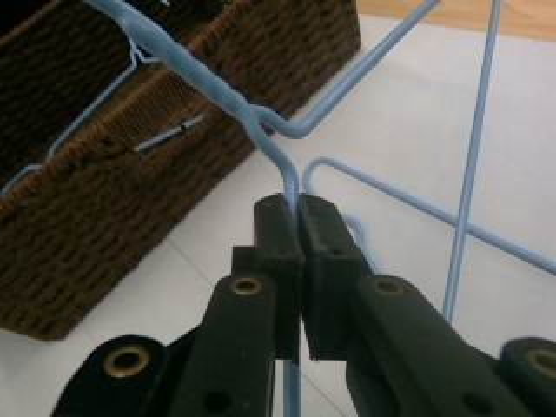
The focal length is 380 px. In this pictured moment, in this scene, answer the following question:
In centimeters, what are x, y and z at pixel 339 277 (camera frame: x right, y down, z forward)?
(1.2, 1.4, 7.6)

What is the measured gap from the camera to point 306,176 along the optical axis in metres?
0.29

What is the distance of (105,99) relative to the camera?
458 mm

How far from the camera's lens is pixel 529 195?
0.23 metres

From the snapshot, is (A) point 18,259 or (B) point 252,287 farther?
(A) point 18,259

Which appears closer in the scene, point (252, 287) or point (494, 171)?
point (252, 287)

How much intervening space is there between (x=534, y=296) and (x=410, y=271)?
2.38 inches

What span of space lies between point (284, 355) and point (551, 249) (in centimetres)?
19.6

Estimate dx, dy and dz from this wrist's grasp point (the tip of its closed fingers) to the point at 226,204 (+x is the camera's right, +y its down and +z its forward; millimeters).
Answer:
(-44, -10, 192)

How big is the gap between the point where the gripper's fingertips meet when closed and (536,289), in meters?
0.16

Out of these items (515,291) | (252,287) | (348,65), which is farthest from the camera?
(348,65)

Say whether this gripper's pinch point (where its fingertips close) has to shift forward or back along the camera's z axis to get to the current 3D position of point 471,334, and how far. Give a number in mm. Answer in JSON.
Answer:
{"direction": "forward", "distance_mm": 89}

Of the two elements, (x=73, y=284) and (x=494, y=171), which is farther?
(x=73, y=284)

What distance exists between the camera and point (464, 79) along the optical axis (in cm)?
29.5

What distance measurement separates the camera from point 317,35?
0.31 meters

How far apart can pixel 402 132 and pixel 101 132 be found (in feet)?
0.69

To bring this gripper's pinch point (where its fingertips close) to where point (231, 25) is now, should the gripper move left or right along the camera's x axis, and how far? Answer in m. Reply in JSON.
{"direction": "left", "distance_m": 0.033}

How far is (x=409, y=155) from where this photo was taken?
0.898ft

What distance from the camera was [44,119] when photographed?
16.83 inches

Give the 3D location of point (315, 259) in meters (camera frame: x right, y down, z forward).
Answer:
(0.008, 0.010, 0.078)

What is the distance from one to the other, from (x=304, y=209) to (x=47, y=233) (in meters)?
0.21

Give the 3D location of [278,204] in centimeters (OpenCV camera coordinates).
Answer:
(0.0, -0.1, 10.6)

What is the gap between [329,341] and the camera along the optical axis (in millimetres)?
79

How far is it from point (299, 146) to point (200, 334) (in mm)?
266

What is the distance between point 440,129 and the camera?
0.28 meters

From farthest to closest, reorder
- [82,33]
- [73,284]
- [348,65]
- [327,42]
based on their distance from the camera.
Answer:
1. [82,33]
2. [348,65]
3. [327,42]
4. [73,284]

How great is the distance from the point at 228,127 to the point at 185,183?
56 millimetres
